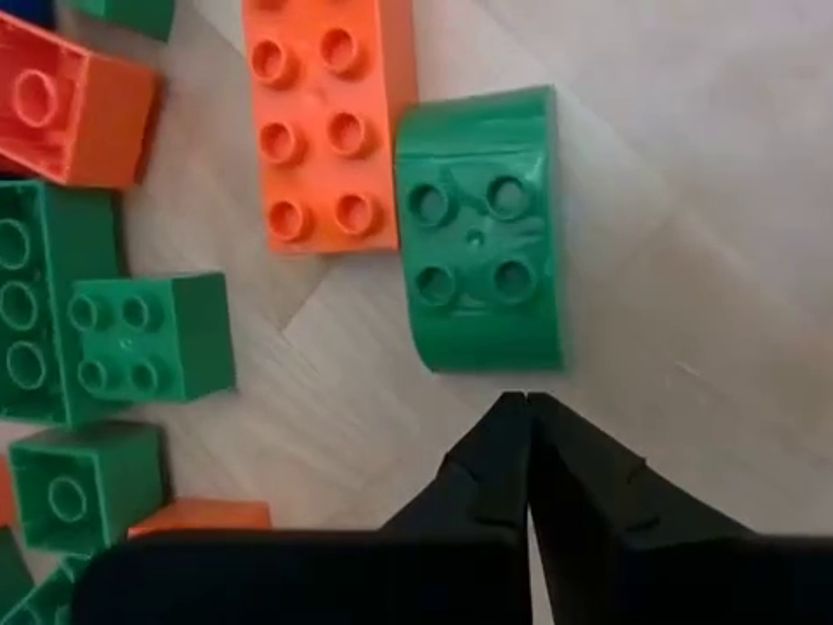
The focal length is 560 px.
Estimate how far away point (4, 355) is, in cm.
15.3
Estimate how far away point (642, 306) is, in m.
0.13
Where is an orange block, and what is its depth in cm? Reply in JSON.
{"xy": [330, 49], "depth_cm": 11.8}
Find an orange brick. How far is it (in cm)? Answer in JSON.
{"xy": [191, 513], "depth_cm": 15.9}
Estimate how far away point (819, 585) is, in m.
0.04
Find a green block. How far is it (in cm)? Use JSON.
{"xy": [478, 141], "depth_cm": 11.8}
